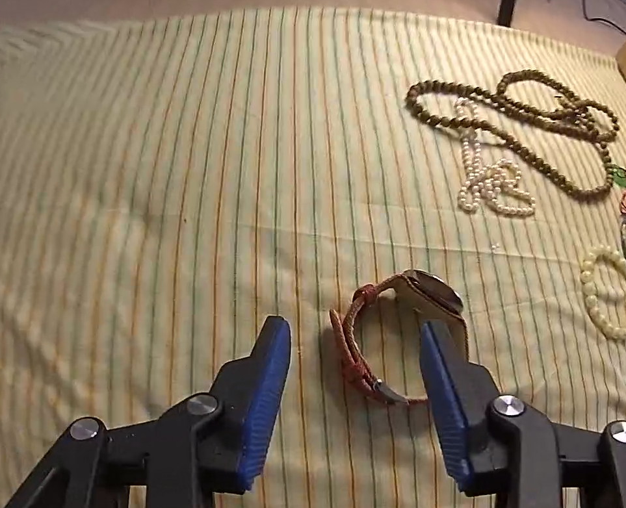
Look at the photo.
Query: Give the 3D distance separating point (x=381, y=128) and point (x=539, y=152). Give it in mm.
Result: approximately 115 millimetres
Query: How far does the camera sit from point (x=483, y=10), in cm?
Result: approximately 31.8 centimetres
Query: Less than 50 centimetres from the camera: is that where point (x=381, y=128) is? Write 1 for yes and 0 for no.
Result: 1
